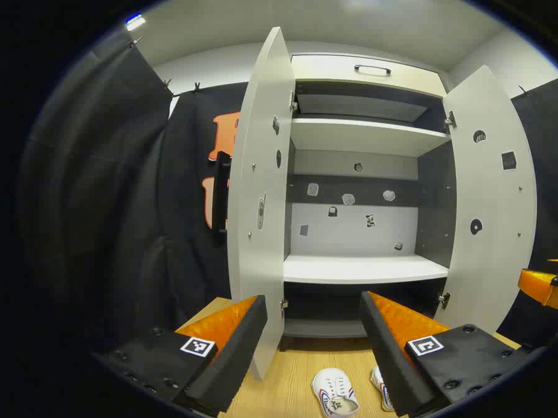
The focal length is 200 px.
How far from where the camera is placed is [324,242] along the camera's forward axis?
677mm

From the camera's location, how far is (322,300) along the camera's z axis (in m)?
0.617

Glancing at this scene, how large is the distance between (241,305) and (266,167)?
24.7 centimetres

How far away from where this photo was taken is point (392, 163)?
63.8 cm

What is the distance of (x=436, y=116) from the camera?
0.452 meters

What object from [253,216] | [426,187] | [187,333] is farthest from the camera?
[426,187]

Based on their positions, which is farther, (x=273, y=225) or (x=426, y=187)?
(x=426, y=187)

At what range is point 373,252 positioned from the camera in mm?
644

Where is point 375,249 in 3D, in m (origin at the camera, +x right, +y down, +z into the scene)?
(0.344, 0.171, 0.642)

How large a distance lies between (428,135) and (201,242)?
105.0 centimetres

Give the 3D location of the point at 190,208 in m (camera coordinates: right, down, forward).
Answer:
(-0.445, 0.000, 0.933)

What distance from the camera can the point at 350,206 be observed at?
0.663 meters

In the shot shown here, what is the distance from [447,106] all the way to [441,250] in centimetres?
52.0

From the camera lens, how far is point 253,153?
0.836 ft

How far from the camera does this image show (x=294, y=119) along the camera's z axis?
1.718 ft

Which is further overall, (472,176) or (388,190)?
(388,190)

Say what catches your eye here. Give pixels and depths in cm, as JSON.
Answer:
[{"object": "dark handle", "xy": [372, 66], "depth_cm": 47.8}, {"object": "white shoe cabinet", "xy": [363, 269], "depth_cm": 47.6}]

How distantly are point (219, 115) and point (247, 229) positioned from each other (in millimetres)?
1027
